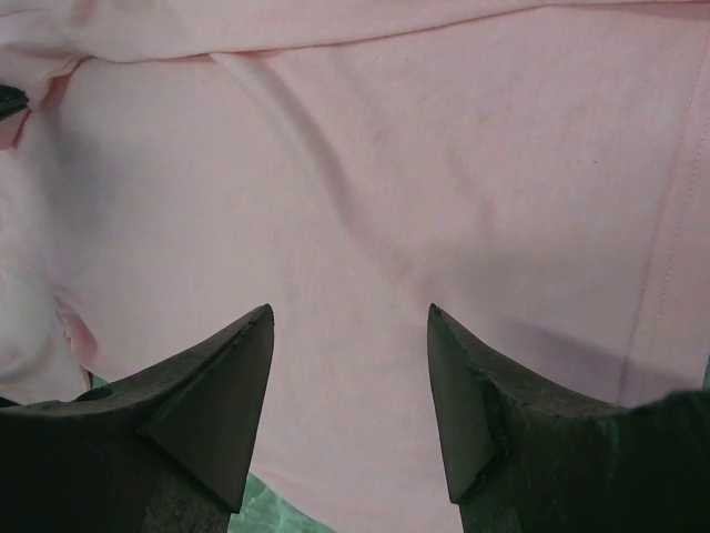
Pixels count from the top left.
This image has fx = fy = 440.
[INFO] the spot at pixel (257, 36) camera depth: 9.3 inches
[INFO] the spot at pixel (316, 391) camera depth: 9.3 inches
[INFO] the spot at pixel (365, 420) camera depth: 8.8 inches
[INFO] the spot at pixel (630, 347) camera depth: 6.4 inches
